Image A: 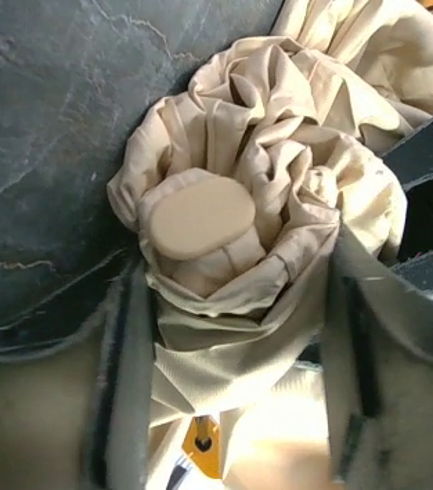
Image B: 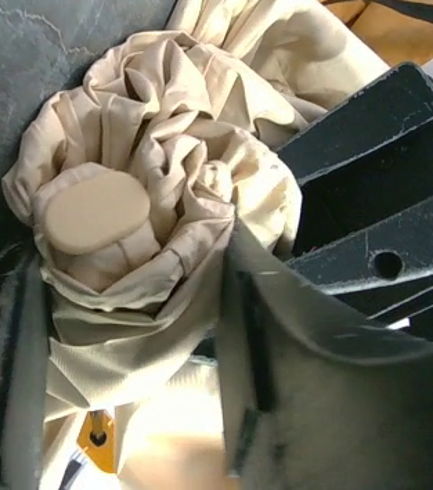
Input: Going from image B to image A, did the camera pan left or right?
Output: left
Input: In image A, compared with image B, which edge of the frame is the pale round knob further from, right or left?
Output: left
